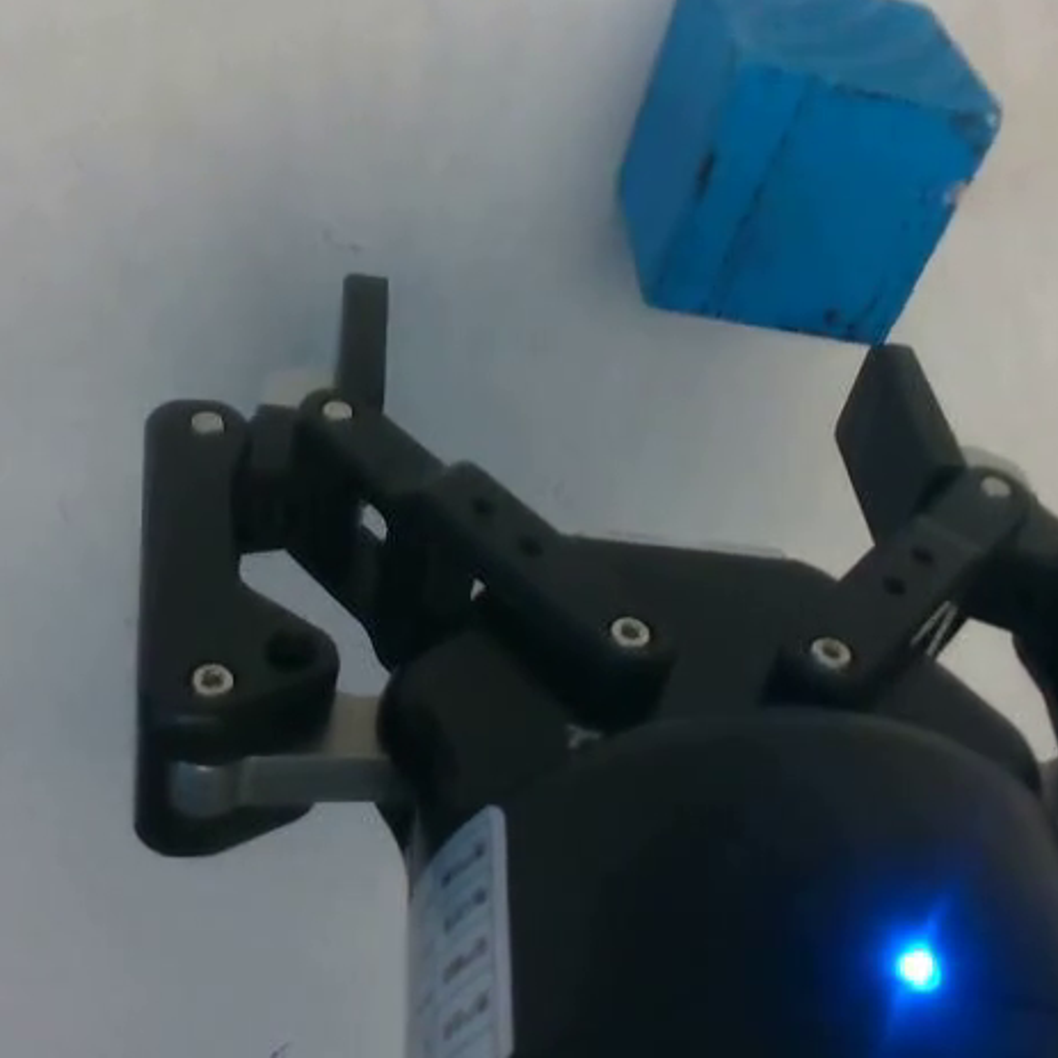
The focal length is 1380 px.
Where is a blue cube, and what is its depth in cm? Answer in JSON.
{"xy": [814, 126], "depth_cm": 23.8}
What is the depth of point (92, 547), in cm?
37.0
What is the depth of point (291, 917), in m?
0.491
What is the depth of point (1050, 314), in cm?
32.6
